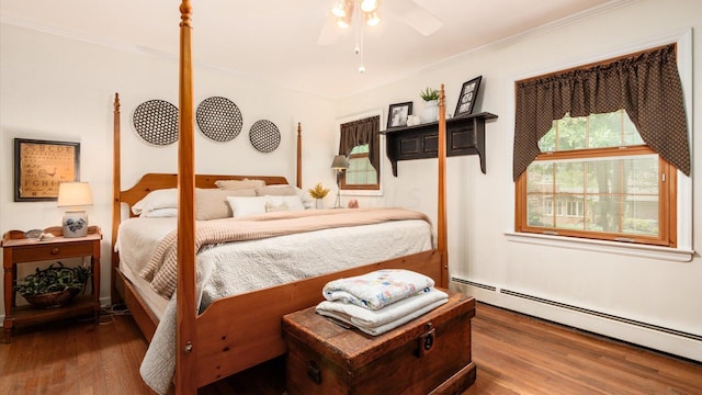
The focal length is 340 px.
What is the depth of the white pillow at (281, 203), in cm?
326.4
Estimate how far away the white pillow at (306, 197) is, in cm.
383.4
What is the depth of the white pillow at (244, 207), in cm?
297.1
